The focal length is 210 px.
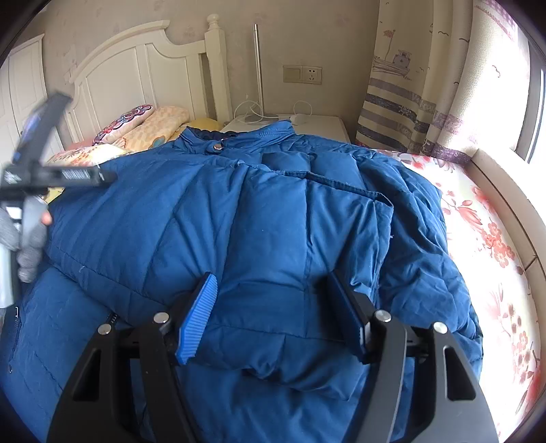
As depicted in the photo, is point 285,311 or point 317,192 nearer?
point 285,311

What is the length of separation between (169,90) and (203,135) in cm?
88.5

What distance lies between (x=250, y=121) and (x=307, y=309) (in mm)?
902

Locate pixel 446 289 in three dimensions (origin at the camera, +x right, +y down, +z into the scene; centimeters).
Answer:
(10.9, 4.1, 9.4)

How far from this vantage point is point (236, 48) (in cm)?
70.0

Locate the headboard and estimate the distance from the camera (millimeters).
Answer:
[137, 75], 767 millimeters

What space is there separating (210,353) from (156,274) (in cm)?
5.3

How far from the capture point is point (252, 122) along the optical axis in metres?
0.825

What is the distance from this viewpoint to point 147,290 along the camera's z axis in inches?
3.91

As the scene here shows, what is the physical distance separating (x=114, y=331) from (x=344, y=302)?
0.322 feet

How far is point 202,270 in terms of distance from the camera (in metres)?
0.108

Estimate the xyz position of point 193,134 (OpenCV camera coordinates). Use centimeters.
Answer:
(-12.8, -14.8, 30.6)

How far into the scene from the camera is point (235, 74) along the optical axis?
2.606 ft

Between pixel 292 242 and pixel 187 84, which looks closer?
pixel 292 242

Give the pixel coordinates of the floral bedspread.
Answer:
(478, 221)

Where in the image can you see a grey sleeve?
(31,245)

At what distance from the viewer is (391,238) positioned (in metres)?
0.132

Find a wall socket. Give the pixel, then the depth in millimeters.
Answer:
[302,74], 762 millimeters

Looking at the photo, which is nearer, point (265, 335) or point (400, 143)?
point (265, 335)

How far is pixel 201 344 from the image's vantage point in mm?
87

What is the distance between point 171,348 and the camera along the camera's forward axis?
5.9 cm

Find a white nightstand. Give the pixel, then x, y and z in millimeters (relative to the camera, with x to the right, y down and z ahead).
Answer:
[321, 126], at (195, -397, 772)

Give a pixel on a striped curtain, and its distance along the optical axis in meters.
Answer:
(410,102), 0.462 meters
